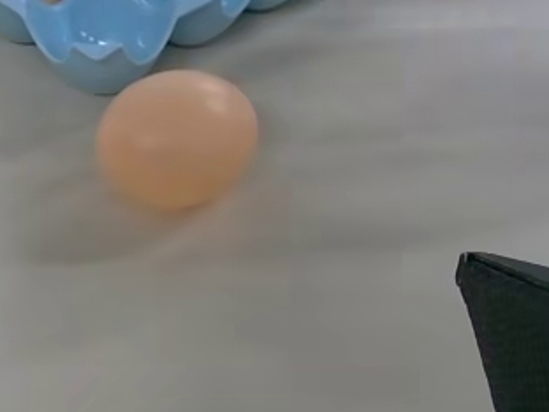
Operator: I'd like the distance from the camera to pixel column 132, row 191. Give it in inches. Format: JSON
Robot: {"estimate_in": 7.5}
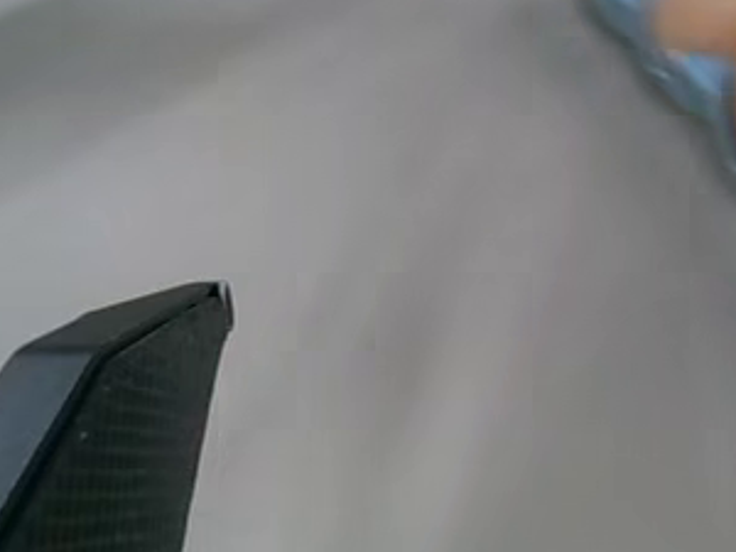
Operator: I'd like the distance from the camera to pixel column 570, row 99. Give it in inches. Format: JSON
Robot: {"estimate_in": 11.4}
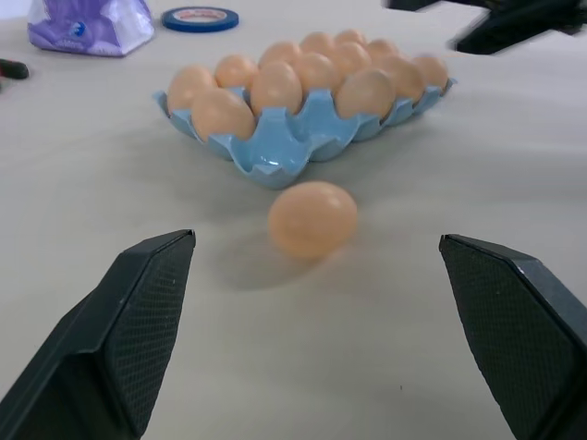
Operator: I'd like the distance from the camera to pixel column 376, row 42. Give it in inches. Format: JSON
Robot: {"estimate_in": 13.9}
